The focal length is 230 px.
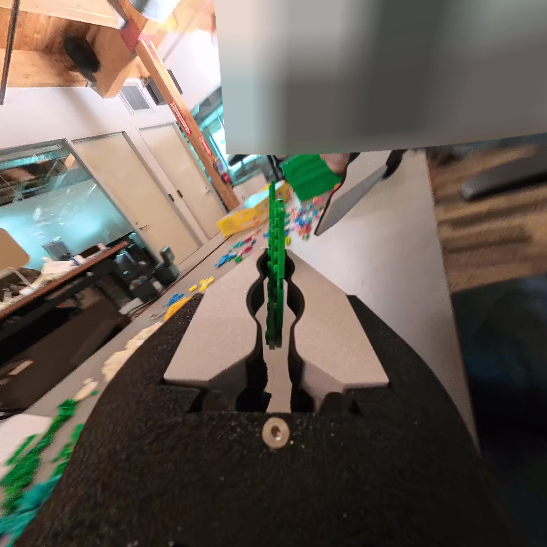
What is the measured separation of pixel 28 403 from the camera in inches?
17.56

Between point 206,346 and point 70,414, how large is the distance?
1.206 ft

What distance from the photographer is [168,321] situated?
0.08 m

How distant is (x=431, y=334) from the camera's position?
17.1 cm

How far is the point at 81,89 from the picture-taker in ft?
11.70

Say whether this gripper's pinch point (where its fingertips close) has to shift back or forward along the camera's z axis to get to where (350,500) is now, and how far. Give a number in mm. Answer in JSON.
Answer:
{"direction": "back", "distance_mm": 111}

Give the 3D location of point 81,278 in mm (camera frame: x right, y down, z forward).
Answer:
(-1272, 33, 1521)

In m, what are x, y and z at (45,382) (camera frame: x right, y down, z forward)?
(-0.467, 0.223, 0.470)

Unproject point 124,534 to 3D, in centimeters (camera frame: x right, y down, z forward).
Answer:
(-2.4, 4.2, 3.7)

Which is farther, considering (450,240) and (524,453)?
(450,240)

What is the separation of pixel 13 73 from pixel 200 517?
16.615 ft

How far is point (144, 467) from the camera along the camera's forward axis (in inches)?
1.75

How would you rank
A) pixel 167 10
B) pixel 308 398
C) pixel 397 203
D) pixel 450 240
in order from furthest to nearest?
pixel 167 10 → pixel 450 240 → pixel 397 203 → pixel 308 398

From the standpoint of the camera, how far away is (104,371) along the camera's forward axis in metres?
0.36

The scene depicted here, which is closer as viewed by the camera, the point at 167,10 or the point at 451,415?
the point at 451,415

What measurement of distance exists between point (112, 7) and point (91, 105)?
4.526ft

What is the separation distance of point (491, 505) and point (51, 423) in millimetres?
440

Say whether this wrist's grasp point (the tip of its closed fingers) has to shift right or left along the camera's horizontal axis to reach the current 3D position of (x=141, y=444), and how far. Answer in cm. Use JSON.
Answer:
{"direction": "left", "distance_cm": 2.8}

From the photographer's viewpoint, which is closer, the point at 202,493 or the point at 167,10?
the point at 202,493

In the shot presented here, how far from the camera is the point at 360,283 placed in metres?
0.26

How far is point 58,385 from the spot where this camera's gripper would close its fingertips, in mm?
496

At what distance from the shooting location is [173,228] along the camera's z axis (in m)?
4.54

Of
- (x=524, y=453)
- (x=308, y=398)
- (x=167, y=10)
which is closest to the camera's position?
(x=308, y=398)

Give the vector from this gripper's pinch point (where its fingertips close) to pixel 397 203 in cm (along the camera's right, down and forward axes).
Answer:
(21.2, -10.5, 24.1)

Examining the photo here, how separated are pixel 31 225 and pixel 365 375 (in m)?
4.35

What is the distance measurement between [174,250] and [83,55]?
118.48 inches

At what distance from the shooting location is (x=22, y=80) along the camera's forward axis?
296.4 cm
